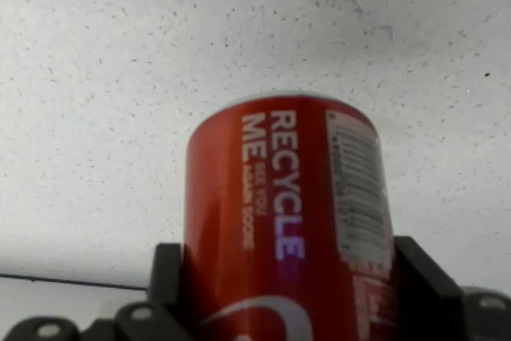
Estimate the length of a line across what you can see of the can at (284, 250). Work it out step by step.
Real size ≈ 5.2 cm
Edges: (184, 259), (392, 241)
Size in pixels = sqrt((392 - 184)^2 + (259 - 241)^2) = 209 px
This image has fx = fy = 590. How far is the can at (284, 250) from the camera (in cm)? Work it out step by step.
Depth = focal length * real size / size in pixels = 590 * 5.2 / 209 = 14.7 cm
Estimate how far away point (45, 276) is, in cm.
60.7
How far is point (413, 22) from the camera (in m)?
0.322
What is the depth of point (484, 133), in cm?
38.0
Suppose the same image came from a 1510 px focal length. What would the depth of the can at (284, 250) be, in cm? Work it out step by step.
Depth = focal length * real size / size in pixels = 1510 * 5.2 / 209 = 37.6 cm
